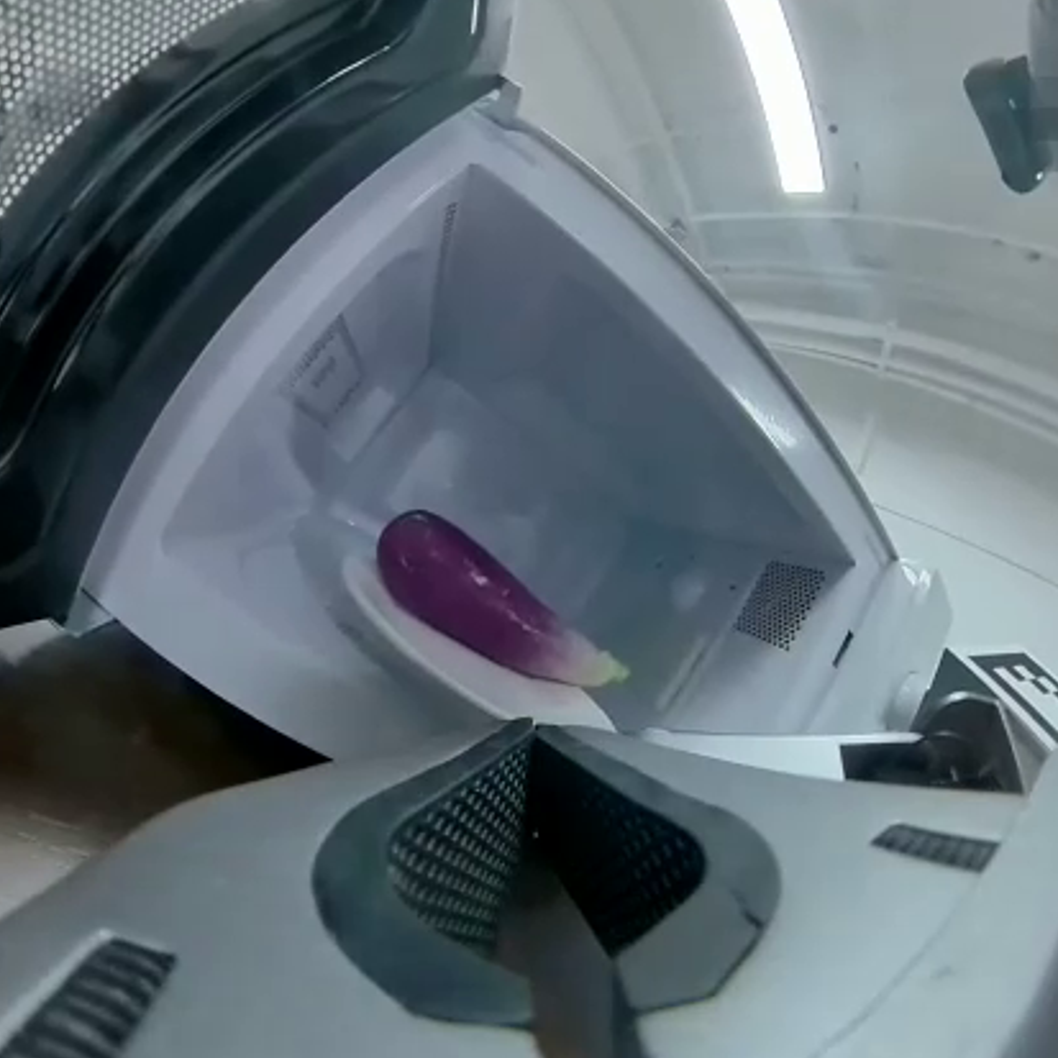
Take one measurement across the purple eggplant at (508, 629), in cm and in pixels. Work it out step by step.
Actual size ≈ 12.1 cm
Endpoints: (383, 530), (578, 685)
Apparent size = sqrt((578 - 383)^2 + (685 - 530)^2) = 249 px
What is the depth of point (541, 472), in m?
0.403
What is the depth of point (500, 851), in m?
0.083
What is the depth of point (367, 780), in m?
0.068
